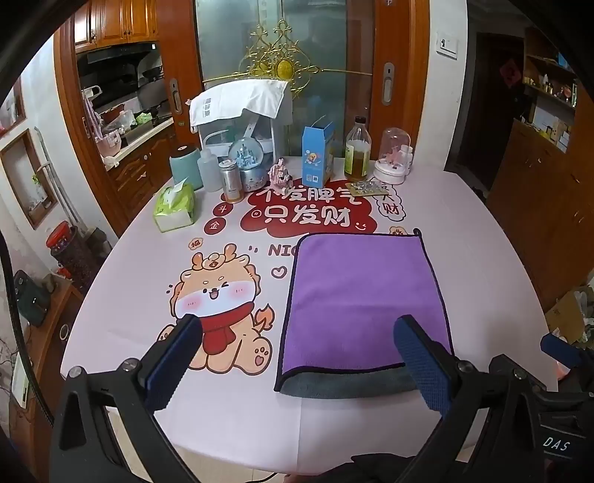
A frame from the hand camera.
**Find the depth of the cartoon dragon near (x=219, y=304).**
Around 38.7 cm

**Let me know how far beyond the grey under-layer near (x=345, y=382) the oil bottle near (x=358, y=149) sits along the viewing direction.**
Around 30.0 cm

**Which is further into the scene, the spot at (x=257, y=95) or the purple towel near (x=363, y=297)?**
The spot at (x=257, y=95)

